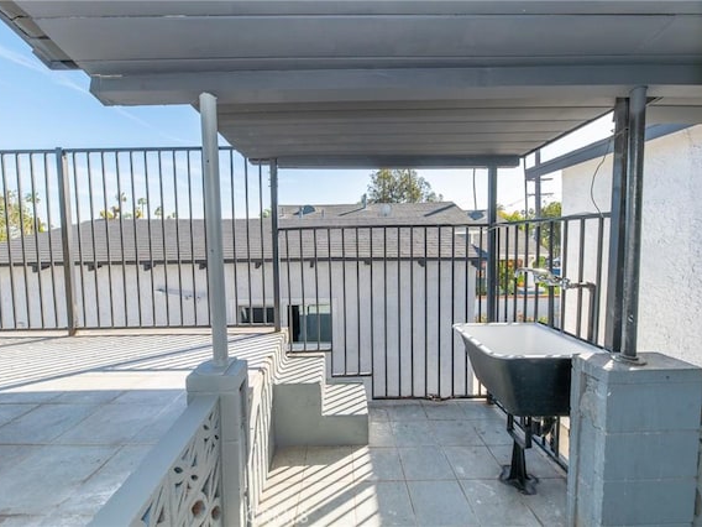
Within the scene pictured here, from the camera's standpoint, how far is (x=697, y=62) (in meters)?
1.40

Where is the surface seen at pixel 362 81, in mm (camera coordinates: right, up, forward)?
(43, 708, 1366)

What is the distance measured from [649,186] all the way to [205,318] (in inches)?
238

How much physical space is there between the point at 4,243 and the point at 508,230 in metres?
8.08

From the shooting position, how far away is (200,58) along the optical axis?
1.26m

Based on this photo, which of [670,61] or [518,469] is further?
[518,469]

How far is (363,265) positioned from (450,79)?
190 inches

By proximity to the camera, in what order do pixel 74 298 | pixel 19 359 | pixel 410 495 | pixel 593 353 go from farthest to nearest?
pixel 74 298
pixel 19 359
pixel 410 495
pixel 593 353

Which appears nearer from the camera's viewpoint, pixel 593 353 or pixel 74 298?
pixel 593 353

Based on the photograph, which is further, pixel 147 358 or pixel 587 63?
pixel 147 358

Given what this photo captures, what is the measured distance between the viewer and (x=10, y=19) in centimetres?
109

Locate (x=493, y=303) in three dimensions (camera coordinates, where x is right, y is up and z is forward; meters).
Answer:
(1.20, -0.34, 3.02)

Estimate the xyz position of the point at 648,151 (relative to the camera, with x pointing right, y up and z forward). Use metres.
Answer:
(2.43, 0.92, 2.97)

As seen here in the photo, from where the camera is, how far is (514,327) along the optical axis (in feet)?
7.68

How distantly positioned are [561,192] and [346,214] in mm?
5713

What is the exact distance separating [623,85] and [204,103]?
5.46ft

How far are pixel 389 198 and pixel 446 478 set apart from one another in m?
17.5

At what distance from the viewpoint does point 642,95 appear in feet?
4.81

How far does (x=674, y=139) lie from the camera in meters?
2.71

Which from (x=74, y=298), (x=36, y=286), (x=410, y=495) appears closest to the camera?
(x=410, y=495)

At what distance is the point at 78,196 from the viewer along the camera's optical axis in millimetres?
2872

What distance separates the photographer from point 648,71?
4.58 feet

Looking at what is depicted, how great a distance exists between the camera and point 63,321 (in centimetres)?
603
